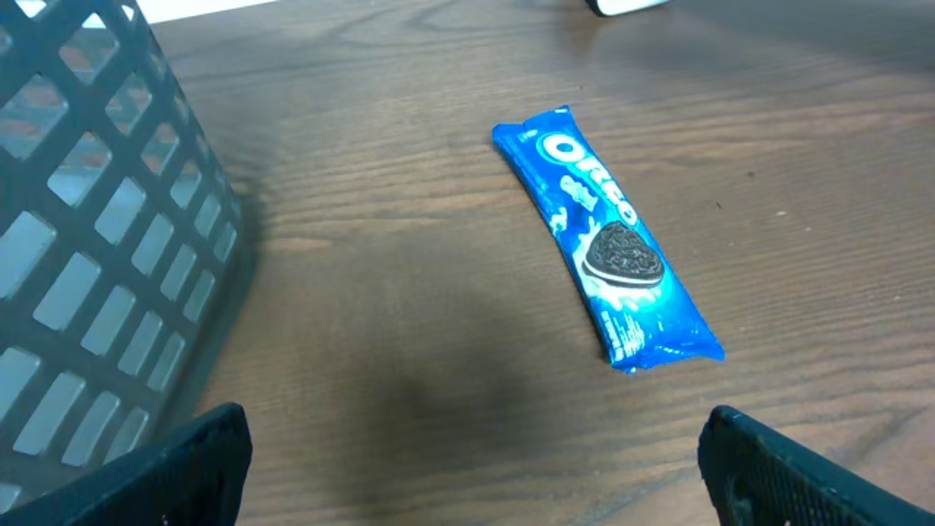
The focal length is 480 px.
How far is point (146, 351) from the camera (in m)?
0.204
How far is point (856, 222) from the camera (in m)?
0.295
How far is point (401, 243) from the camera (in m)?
0.313
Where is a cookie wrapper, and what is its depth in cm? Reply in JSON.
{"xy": [653, 330], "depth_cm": 24.1}
